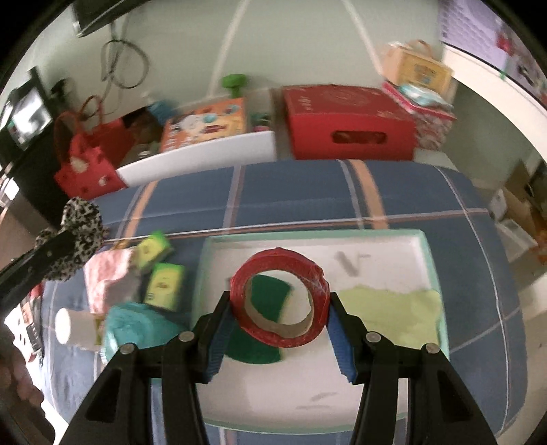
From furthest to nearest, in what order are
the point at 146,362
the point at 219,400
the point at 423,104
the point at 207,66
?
the point at 207,66, the point at 423,104, the point at 219,400, the point at 146,362

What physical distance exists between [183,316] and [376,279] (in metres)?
0.260

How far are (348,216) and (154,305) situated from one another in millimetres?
312

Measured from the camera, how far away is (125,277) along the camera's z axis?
252 mm

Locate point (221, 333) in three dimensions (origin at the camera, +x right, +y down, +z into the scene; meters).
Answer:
(-0.026, 0.042, 0.088)

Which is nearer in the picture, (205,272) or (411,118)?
(205,272)

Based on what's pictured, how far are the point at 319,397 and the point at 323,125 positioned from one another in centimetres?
50.0

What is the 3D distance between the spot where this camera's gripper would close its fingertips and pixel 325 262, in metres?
0.152

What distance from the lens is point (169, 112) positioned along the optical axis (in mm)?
532

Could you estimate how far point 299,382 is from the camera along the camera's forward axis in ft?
0.647

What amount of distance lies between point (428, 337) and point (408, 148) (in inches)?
18.66

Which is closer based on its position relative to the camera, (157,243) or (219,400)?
(219,400)

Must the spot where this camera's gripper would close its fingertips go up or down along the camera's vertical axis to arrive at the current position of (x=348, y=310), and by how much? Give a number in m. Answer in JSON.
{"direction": "down", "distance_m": 0.047}

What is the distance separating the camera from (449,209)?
292 mm

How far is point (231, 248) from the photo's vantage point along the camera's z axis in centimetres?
28.8

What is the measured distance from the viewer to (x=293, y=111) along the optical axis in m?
0.416

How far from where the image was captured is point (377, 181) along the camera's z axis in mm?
341

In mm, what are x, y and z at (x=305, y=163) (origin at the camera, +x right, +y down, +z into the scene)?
(54, -148, 382)

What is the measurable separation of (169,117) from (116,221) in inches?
16.16

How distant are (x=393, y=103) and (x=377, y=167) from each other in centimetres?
31.0

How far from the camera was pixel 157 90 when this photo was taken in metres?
0.487

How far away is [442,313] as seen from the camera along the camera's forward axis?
0.187 meters

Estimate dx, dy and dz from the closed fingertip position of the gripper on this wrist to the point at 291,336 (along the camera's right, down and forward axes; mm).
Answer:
(7, 17, -20)

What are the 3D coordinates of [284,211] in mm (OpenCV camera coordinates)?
(11, -45, 322)

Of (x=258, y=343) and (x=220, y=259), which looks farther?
(x=220, y=259)

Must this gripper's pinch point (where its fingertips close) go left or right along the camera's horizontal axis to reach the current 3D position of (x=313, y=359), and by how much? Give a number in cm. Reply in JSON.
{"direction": "right", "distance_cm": 4.0}

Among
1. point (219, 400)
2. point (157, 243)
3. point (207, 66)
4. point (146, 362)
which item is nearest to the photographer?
point (146, 362)
